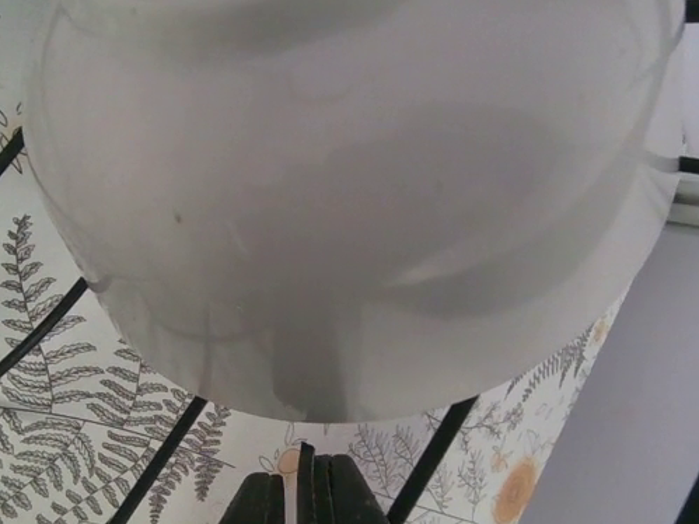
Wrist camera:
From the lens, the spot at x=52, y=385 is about 15.9 centimetres away.
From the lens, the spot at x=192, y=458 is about 20.1 centimetres away.
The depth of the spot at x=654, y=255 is 49.4 centimetres.
